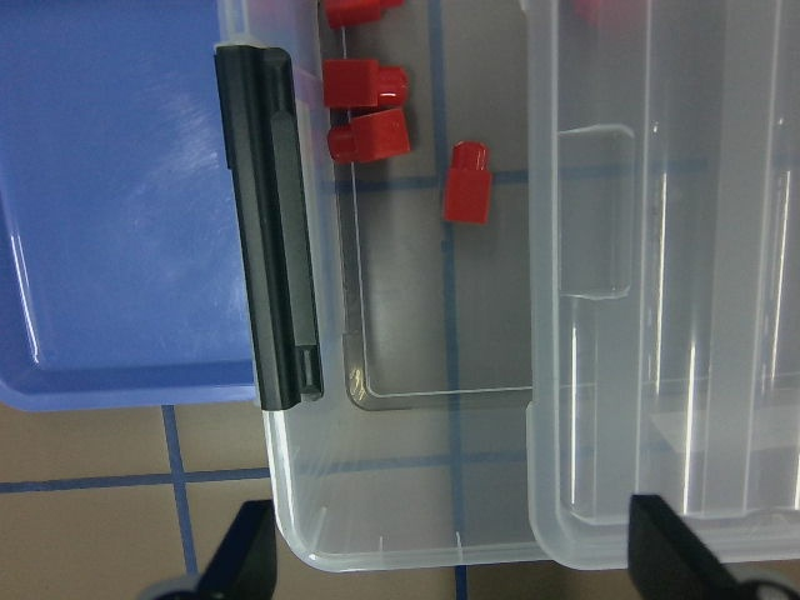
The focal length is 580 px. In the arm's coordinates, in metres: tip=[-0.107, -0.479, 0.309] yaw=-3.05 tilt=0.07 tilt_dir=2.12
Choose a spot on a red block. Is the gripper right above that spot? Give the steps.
Red block: at (468, 190)
Where the gripper would land: (409, 305)
Offset right in the picture ≈ 0.041 m
Offset up in the picture ≈ 0.091 m
Picture right, in the arm's axes = (cos(yaw), sin(yaw)) = (cos(-3.05), sin(-3.05)) = (-0.996, -0.091)
Picture up, in the arm's axes = (-sin(yaw), cos(yaw)) = (0.091, -0.996)
Move = offset right * picture right + offset up * picture up = 0.041 * (-0.996, -0.091) + 0.091 * (0.091, -0.996) = (-0.033, -0.094) m
Goal = tip + move = (-0.107, -0.479) + (-0.033, -0.094) = (-0.140, -0.573) m
Length of the move = sqrt((-0.033)^2 + (-0.094)^2) = 0.100 m
Lined up (within 0.02 m)? 0.100 >= 0.02, so no
